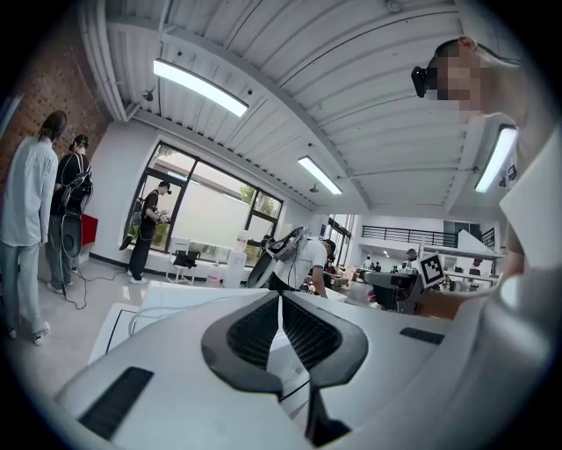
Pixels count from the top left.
> If I drew a straight line from the surface at 219,184 to the surface at 307,215, how long would it be?
10 ft.
> Give the depth of the surface at 219,184 relative to the camera.
9 ft.
> Given the surface at 307,215 and the surface at 215,199, return the one closer to the camera.
The surface at 215,199.
> How far is the surface at 253,120 from me, looking through this camera?
5 ft.
> Work out how far the surface at 325,233 is from the camera's viewpoint.
14 ft.
